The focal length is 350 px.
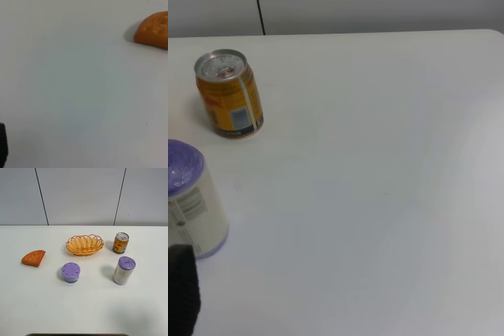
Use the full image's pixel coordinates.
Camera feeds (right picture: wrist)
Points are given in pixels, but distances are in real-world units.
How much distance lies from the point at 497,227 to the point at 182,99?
1.690 ft

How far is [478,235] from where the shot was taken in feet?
1.292

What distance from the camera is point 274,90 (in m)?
0.595

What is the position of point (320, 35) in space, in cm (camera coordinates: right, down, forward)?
(-3.0, -26.4, 69.8)

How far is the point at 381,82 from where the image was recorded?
0.592 metres

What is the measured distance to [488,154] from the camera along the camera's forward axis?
47.5 cm

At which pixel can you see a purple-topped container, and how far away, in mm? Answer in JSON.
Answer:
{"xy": [176, 197], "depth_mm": 333}

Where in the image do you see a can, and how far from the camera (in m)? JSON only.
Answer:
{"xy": [229, 93], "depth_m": 0.467}

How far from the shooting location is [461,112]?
533 mm

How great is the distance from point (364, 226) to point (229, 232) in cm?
15.9

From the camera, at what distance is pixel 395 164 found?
1.553 feet

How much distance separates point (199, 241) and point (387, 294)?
20.3 cm

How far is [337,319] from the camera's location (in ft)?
1.144

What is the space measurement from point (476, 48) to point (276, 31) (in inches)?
16.02

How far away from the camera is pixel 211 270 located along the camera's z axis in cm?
39.5

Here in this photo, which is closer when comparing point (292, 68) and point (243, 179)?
point (243, 179)

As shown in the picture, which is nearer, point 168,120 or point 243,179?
point 243,179

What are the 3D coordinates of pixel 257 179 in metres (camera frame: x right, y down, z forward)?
(-0.105, 0.015, 0.476)

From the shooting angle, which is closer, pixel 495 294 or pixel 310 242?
pixel 495 294
